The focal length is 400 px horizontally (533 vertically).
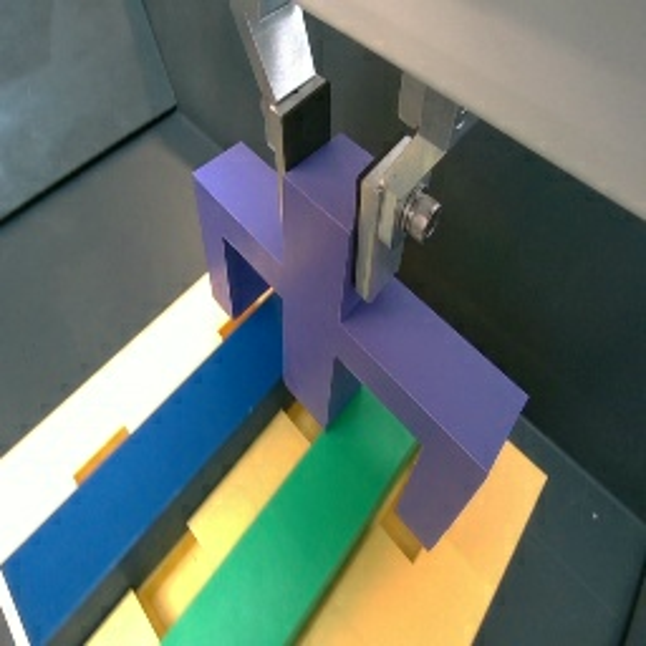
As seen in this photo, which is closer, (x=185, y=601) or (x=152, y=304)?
(x=185, y=601)

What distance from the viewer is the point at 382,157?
119mm

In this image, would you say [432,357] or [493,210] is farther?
[493,210]

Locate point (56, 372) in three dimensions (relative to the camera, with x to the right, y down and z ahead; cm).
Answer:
(-20.5, 2.9, 30.9)

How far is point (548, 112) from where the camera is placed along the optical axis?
0.06 meters

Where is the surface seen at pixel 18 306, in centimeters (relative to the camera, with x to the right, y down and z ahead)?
(-25.7, -1.0, 33.8)

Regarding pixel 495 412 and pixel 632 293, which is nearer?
pixel 495 412

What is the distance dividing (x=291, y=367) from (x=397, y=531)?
97mm

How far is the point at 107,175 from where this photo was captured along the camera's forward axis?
41.6 centimetres

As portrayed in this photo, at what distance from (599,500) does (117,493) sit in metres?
0.30

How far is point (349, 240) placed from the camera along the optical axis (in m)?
0.13

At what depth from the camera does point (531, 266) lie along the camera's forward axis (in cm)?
25.9

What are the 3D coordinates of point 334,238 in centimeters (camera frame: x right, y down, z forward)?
(0.6, -2.1, 13.0)

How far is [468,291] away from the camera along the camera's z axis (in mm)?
296

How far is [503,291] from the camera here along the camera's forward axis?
0.911 ft

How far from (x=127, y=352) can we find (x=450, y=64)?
0.24 meters

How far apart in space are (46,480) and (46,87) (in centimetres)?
33.3

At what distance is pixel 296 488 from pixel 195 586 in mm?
80

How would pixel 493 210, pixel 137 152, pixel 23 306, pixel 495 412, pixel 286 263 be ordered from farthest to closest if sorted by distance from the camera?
1. pixel 137 152
2. pixel 23 306
3. pixel 493 210
4. pixel 286 263
5. pixel 495 412

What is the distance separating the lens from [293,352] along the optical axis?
18.9cm

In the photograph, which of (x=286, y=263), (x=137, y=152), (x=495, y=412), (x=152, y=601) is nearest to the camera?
(x=495, y=412)

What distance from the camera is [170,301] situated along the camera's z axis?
0.34 m

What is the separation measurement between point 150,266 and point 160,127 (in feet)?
0.55
